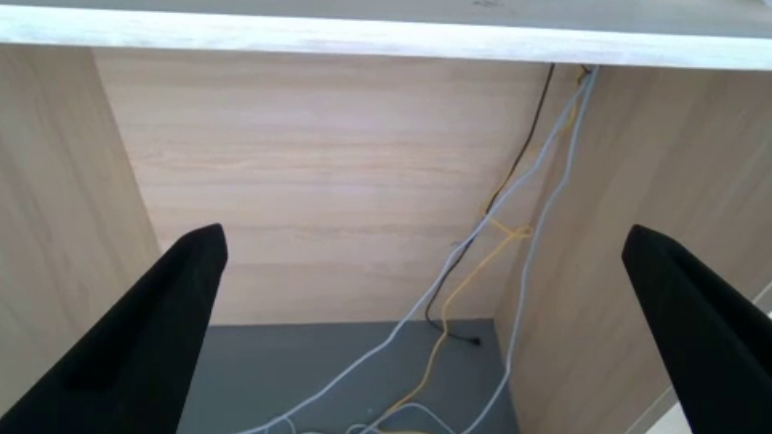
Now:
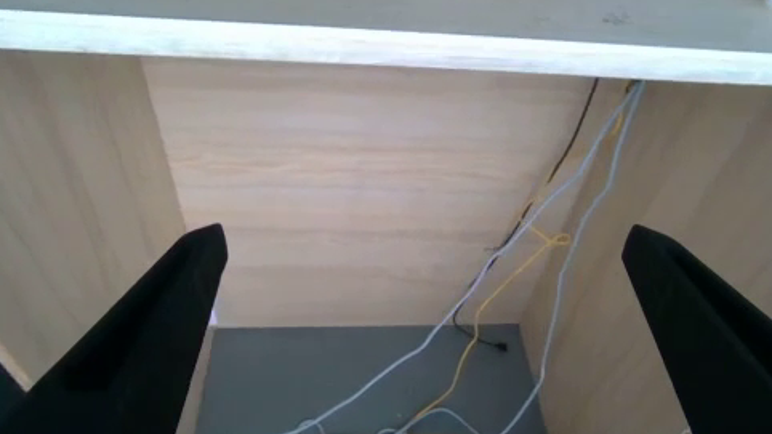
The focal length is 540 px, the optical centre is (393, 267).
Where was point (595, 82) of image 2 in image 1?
[550, 71]
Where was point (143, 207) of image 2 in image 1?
[98, 203]
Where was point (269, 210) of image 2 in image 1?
[234, 206]
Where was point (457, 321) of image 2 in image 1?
[429, 316]
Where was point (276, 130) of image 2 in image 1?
[235, 126]
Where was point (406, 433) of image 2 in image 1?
[376, 428]
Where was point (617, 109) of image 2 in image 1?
[571, 99]
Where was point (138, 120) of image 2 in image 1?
[92, 117]
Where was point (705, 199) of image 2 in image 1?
[653, 188]
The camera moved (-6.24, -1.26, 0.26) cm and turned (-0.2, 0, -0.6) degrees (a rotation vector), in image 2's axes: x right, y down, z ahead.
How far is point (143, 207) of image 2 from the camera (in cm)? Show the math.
Match in image 1: (98, 203)
Lens distortion: small
Without the rotation = (98, 203) rotated by (0.2, 0, 0.6) degrees = (99, 198)
Disparity in x = 99 − 143 = -44 px
Pixels from centre = 99 − 393 = -294 px
Depth = (focal length × move right − pixels from centre × move ahead) ÷ disparity = (540 × (-6.24) − (-294) × 0.26) ÷ (-44) = (-3369.6 − (-76.44)) ÷ (-44) = -3293.16 ÷ (-44) = 74.8 cm
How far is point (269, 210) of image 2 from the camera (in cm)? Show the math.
Match in image 1: (234, 206)
Lens distortion: small
Without the rotation = (234, 206) rotated by (0.2, 0, 0.6) degrees = (235, 202)
Disparity in x = 235 − 269 = -34 px
Pixels from centre = 235 − 393 = -158 px
Depth = (focal length × move right − pixels from centre × move ahead) ÷ disparity = (540 × (-6.24) − (-158) × 0.26) ÷ (-34) = (-3369.6 − (-41.08)) ÷ (-34) = -3328.52 ÷ (-34) = 97.9 cm
